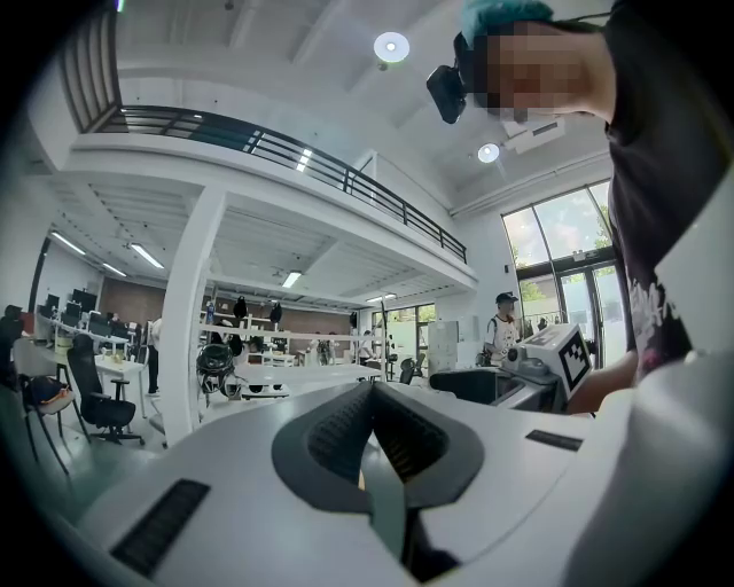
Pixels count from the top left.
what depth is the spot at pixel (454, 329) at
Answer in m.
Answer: 4.147
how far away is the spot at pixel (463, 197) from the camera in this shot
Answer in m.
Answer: 4.249
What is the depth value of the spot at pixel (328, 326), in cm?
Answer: 557.2
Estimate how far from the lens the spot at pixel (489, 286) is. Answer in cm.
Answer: 382.9
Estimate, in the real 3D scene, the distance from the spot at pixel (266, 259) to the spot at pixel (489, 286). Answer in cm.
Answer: 507.5
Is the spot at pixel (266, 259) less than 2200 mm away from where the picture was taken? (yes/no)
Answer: No
